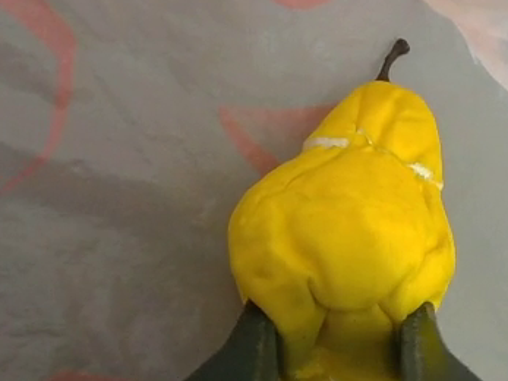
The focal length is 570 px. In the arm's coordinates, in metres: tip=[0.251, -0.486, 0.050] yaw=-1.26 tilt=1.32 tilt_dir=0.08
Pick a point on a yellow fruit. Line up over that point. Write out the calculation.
Yellow fruit: pixel (346, 230)
Going straight down, the gripper lands at: (341, 312)
Error right in the image ≈ -0.025 m
Error up in the image ≈ 0.007 m
Image right, in the arm's axes = (cos(yaw), sin(yaw)) = (cos(-1.26), sin(-1.26)) = (0.306, -0.952)
Image up, in the arm's axes = (-sin(yaw), cos(yaw)) = (0.952, 0.306)
Move = error right × image right + error up × image up = -0.025 × (0.306, -0.952) + 0.007 × (0.952, 0.306) = (-0.001, 0.026) m
Goal = tip + move = (0.251, -0.486) + (-0.001, 0.026) = (0.250, -0.460) m
Distance to move = √((-0.001)² + 0.026²) = 0.026 m
Lined up before the move (within 0.02 m)? 0.026 ≥ 0.02, so no
